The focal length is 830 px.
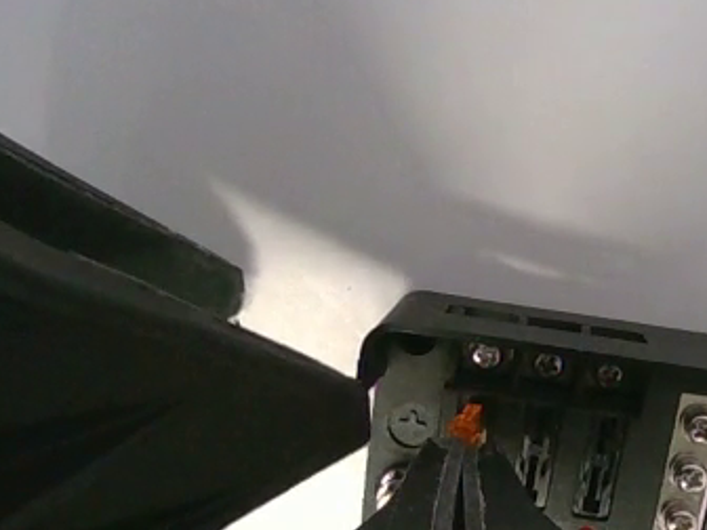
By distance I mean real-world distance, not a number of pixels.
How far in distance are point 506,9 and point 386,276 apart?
60 mm

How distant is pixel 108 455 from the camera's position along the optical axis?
118 mm

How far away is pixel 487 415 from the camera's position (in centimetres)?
16.3

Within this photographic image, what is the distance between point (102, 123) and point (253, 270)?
0.045m

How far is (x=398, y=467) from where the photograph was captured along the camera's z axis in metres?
0.172

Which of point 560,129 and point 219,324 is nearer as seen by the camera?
point 219,324

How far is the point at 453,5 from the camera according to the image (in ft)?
0.555

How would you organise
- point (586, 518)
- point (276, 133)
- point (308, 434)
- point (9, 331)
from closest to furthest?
1. point (9, 331)
2. point (308, 434)
3. point (586, 518)
4. point (276, 133)

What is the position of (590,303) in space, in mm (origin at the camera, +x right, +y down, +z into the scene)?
(50, 8, 172)

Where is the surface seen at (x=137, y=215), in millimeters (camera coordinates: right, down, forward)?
(-42, -9, 175)

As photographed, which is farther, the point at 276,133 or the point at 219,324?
the point at 276,133

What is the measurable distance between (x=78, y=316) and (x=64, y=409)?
0.013 meters

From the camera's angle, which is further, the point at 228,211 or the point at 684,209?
the point at 228,211

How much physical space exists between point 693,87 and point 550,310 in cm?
5.3

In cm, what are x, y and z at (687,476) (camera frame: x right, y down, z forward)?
(6.4, 4.1, 15.0)

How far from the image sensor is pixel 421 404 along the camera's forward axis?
6.56 inches

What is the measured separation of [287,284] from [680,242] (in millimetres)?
86

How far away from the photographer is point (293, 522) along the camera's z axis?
0.653 ft

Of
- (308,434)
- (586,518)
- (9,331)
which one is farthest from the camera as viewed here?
(586,518)

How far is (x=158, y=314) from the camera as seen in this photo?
11.7 cm

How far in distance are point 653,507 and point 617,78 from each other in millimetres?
86

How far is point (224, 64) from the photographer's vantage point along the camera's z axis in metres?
0.183

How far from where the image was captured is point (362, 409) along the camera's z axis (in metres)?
0.145
